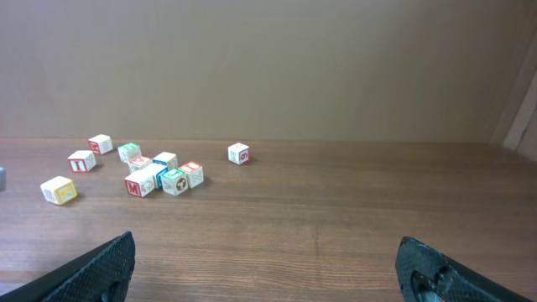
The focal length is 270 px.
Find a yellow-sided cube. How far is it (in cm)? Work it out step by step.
Position in the image: (58, 190)
Edge pixels: (53, 178), (65, 202)
Size in the image = sqrt((65 - 53)**2 + (202 - 178)**2) = 27 px
True size ~ 4.1 cm
Depth = focal length * true size / size in the image = 270 * 4.1 / 27 = 41.0 cm
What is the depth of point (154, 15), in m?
0.53
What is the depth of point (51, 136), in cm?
64.5
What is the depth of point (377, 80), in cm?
58.1
